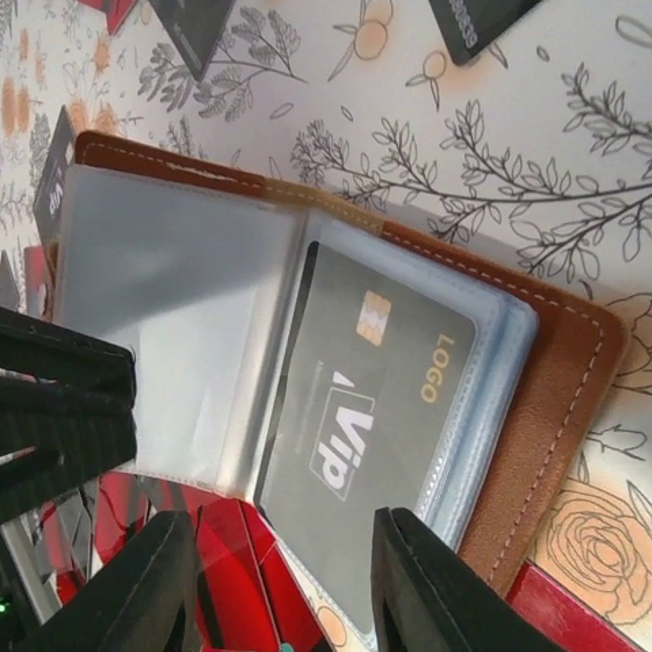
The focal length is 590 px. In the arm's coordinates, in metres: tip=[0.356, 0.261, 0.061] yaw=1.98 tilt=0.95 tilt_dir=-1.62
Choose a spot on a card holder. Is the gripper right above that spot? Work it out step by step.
Card holder: at (583, 336)
Where the gripper would land: (452, 485)
Gap right in the image ≈ 0.023 m
Gap up in the image ≈ 0.031 m
Image right, in the arm's axes = (cos(yaw), sin(yaw)) = (cos(1.98), sin(1.98)) = (-0.398, 0.917)
Image up, in the arm's axes = (-sin(yaw), cos(yaw)) = (-0.917, -0.398)
Move = gap right * image right + gap up * image up = 0.023 * (-0.398, 0.917) + 0.031 * (-0.917, -0.398) = (-0.038, 0.009) m
Target = tip + move = (0.356, 0.261) + (-0.038, 0.009) = (0.318, 0.270) m
Length of the move = sqrt((-0.038)^2 + 0.009^2) = 0.039 m
Lined up (within 0.02 m)? 0.039 >= 0.02, so no
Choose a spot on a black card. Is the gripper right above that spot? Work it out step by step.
Black card: at (379, 347)
Where the gripper would land: (452, 485)
Gap right in the image ≈ -0.020 m
Gap up in the image ≈ 0.027 m
Image right, in the arm's axes = (cos(yaw), sin(yaw)) = (cos(1.98), sin(1.98)) = (-0.398, 0.917)
Image up, in the arm's axes = (-sin(yaw), cos(yaw)) = (-0.917, -0.398)
Move = gap right * image right + gap up * image up = -0.020 * (-0.398, 0.917) + 0.027 * (-0.917, -0.398) = (-0.017, -0.029) m
Target = tip + move = (0.356, 0.261) + (-0.017, -0.029) = (0.339, 0.232) m
Length of the move = sqrt((-0.017)^2 + (-0.029)^2) = 0.034 m
Lined up (within 0.02 m)? 0.034 >= 0.02, so no
